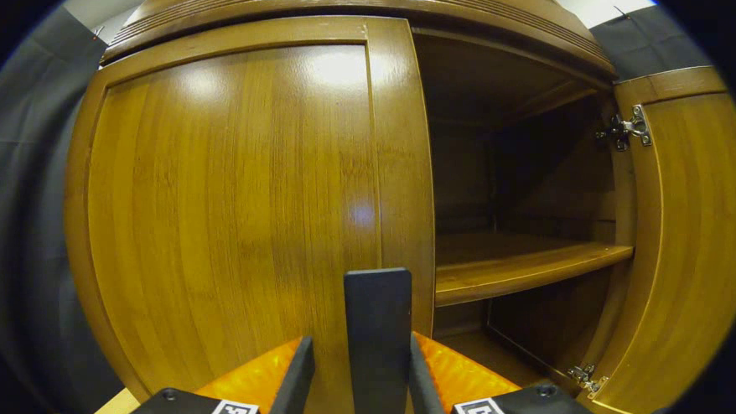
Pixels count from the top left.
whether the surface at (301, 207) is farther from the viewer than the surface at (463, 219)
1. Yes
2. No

2

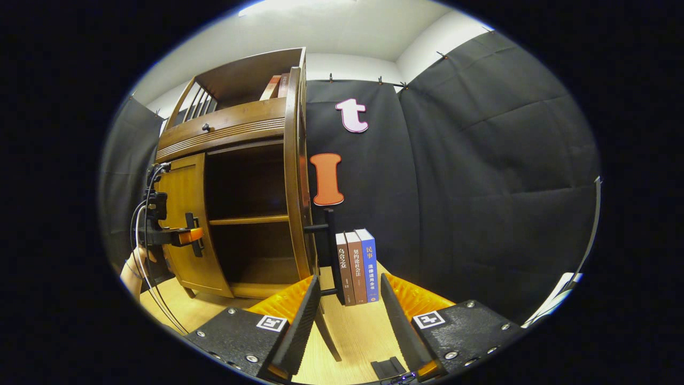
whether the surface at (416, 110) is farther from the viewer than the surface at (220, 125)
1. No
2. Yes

2

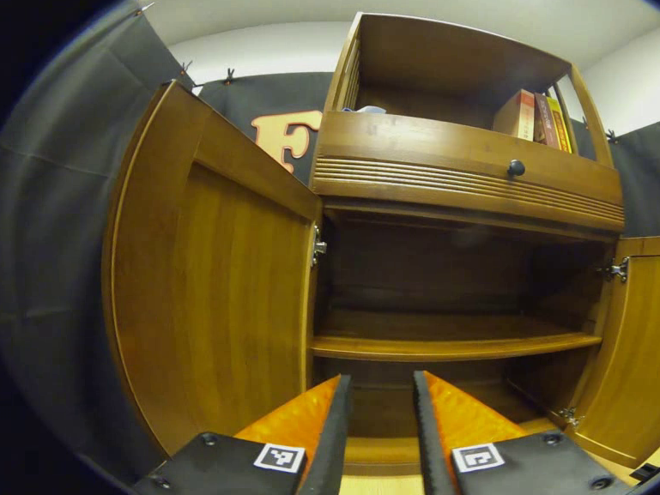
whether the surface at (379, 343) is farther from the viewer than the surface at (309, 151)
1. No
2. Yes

1

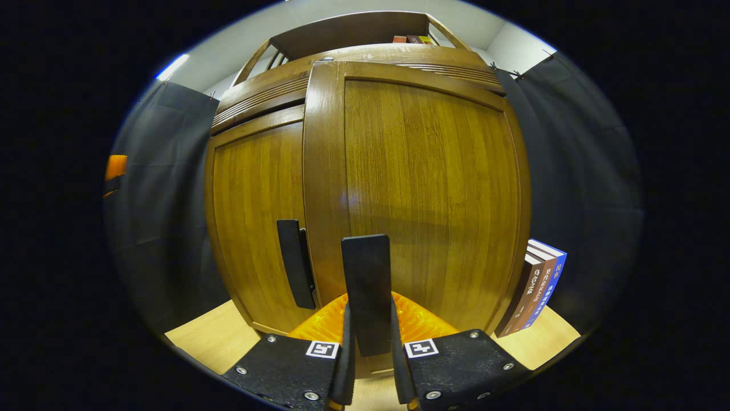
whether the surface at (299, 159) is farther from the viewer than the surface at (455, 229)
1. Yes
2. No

1

